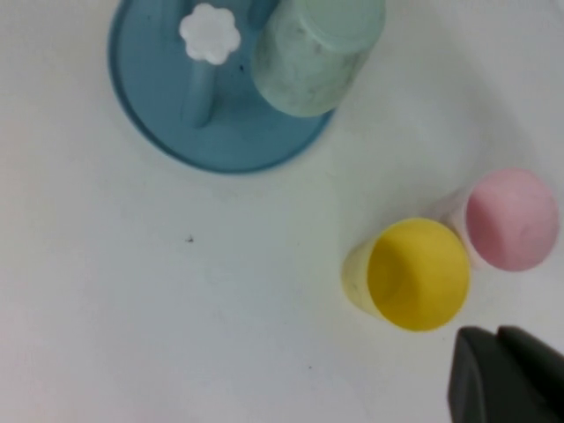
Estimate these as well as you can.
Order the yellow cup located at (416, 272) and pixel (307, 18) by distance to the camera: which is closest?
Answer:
pixel (307, 18)
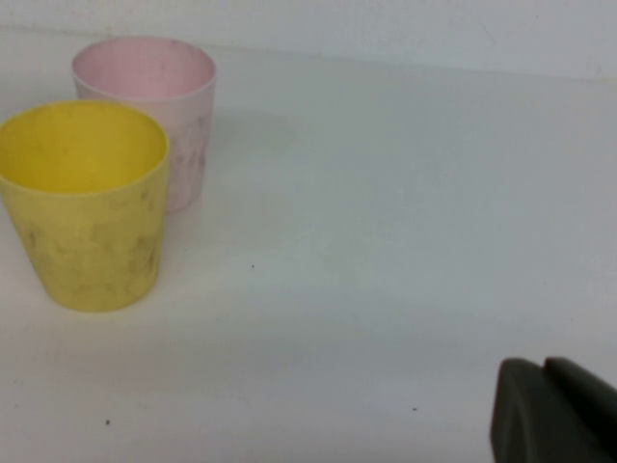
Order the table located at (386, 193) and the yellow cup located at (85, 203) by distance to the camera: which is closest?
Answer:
yellow cup
